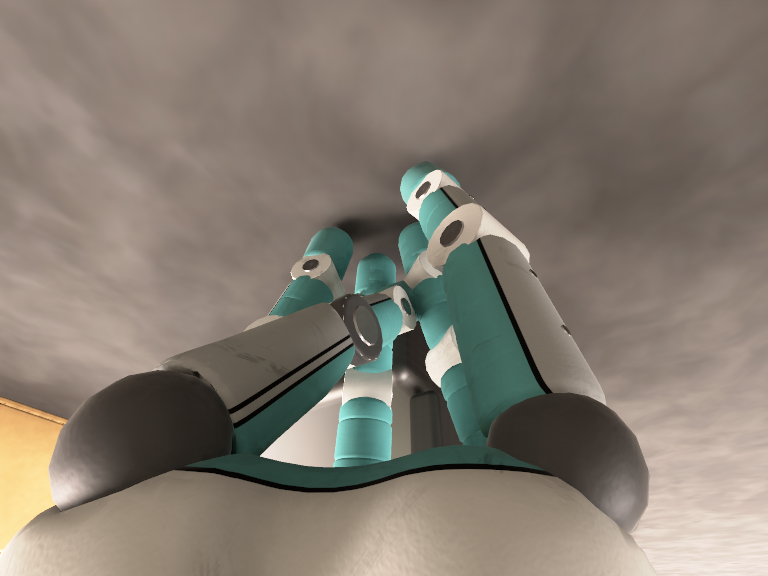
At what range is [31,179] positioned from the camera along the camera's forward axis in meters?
0.144

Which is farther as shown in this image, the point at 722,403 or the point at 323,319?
the point at 722,403

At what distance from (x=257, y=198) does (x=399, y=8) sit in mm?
86

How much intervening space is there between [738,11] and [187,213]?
20.0cm

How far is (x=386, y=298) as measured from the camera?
4.37 inches

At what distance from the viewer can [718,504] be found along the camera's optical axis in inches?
18.37

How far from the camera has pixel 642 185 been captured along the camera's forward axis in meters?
0.139

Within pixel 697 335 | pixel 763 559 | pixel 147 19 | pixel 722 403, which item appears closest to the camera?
pixel 147 19

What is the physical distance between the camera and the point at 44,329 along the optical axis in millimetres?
219

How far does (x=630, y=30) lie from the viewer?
4.09 inches

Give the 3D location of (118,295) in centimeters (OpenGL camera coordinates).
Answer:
(-14.6, -0.4, -19.4)

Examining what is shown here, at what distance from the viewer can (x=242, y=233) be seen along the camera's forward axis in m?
0.161

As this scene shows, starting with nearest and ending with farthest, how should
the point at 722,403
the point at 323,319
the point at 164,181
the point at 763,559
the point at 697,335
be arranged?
the point at 323,319 → the point at 164,181 → the point at 697,335 → the point at 722,403 → the point at 763,559

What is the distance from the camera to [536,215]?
15.1 cm

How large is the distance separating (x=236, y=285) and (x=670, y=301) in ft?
0.757

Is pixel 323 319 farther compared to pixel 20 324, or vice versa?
pixel 20 324

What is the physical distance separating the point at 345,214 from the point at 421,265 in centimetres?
4.6

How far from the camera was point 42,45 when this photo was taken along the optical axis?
11.0cm

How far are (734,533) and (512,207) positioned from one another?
826 millimetres

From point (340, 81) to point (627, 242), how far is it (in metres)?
0.141

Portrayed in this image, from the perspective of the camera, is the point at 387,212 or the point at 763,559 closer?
the point at 387,212

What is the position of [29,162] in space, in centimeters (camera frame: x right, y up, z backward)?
(-14.0, 4.9, -13.9)

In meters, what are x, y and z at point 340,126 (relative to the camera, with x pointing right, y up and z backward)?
(-0.016, 0.058, -0.126)
